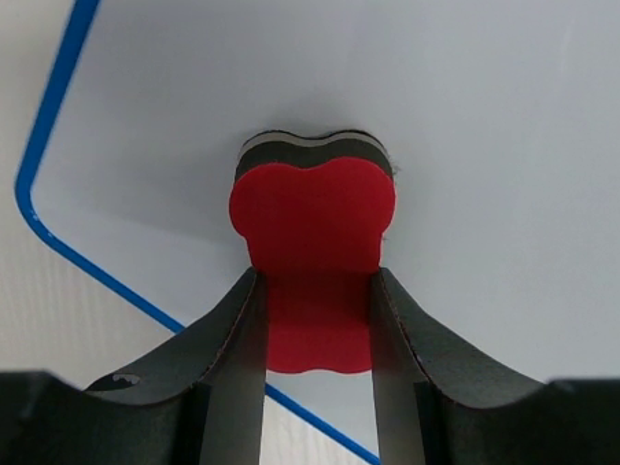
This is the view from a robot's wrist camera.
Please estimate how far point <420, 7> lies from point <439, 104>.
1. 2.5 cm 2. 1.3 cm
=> 1
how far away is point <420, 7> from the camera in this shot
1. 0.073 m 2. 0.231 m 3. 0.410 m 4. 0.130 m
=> 4
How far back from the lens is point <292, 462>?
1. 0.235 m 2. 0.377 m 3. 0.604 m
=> 1
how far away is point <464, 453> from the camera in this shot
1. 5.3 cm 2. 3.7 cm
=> 1
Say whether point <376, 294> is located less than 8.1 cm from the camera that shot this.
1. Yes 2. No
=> 2
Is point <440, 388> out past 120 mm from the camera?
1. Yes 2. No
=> 2
